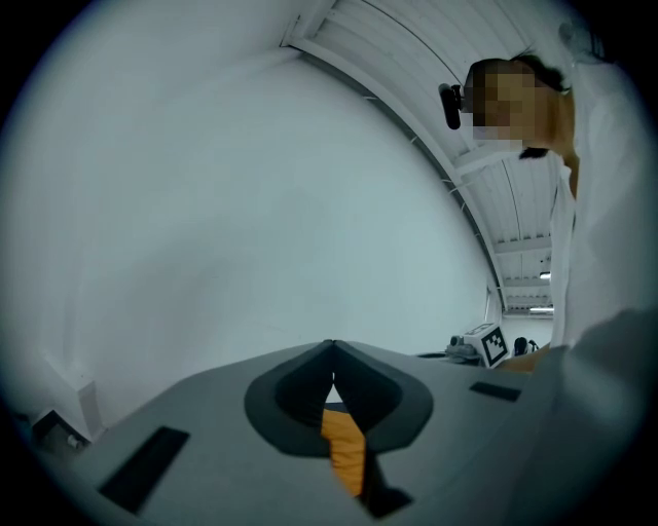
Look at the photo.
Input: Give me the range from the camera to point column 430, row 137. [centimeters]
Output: 104.6 centimeters.
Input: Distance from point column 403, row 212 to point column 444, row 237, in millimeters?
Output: 645 millimeters.
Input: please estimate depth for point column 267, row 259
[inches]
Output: 21.3 inches.
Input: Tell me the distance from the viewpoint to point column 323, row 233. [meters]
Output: 0.660 meters.
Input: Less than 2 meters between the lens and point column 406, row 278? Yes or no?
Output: Yes.
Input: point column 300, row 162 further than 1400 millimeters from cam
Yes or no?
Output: No.
